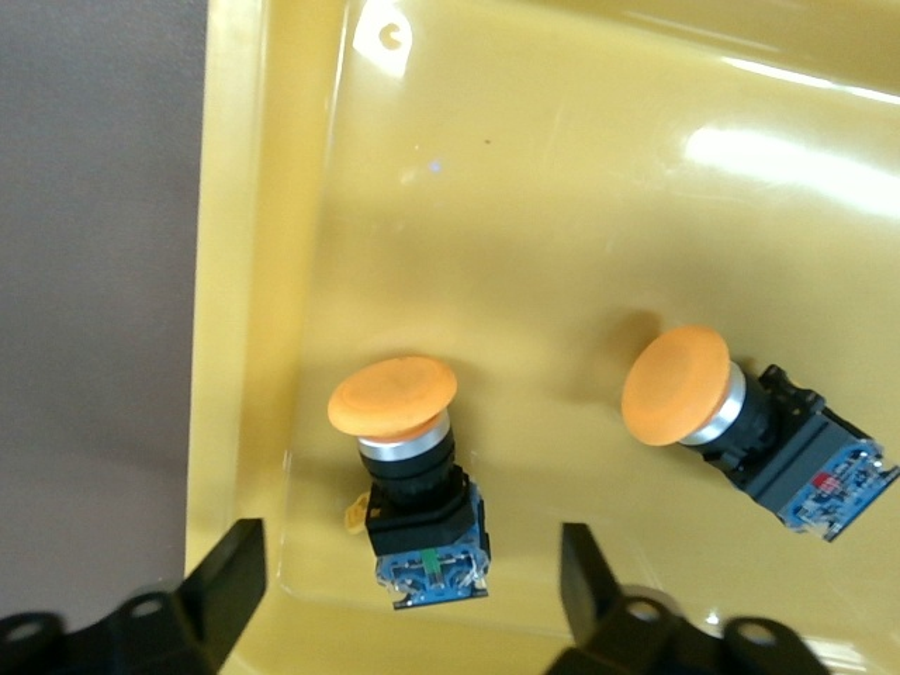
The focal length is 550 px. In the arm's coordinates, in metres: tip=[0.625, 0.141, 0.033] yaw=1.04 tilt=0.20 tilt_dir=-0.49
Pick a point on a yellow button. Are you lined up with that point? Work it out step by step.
Yellow button: at (405, 471)
Spot straight below the gripper: (418, 527)
Gap right in the image ~ -0.002 m
Gap up in the image ~ 0.022 m
Image right, in the arm's axes = (cos(yaw), sin(yaw)) = (cos(1.04), sin(1.04)) = (0.506, 0.862)
Image up, in the arm's axes = (-sin(yaw), cos(yaw)) = (-0.862, 0.506)
Move = gap right * image right + gap up * image up = -0.002 * (0.506, 0.862) + 0.022 * (-0.862, 0.506) = (-0.020, 0.009) m
New position = tip + move = (0.625, 0.141) + (-0.020, 0.009) = (0.605, 0.150) m
Length of the move = sqrt((-0.020)**2 + 0.009**2) = 0.022 m
Lined up (within 0.02 m)? 0.022 >= 0.02, so no
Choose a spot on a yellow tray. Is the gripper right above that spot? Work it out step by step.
Yellow tray: at (563, 211)
Spot straight below the gripper: (418, 527)
Gap right in the image ~ 0.047 m
Gap up in the image ~ 0.092 m
Image right, in the arm's axes = (cos(yaw), sin(yaw)) = (cos(1.04), sin(1.04)) = (0.506, 0.862)
Image up, in the arm's axes = (-sin(yaw), cos(yaw)) = (-0.862, 0.506)
Move = gap right * image right + gap up * image up = 0.047 * (0.506, 0.862) + 0.092 * (-0.862, 0.506) = (-0.056, 0.087) m
New position = tip + move = (0.625, 0.141) + (-0.056, 0.087) = (0.569, 0.228) m
Length of the move = sqrt((-0.056)**2 + 0.087**2) = 0.103 m
Lined up (within 0.02 m)? 0.103 >= 0.02, so no
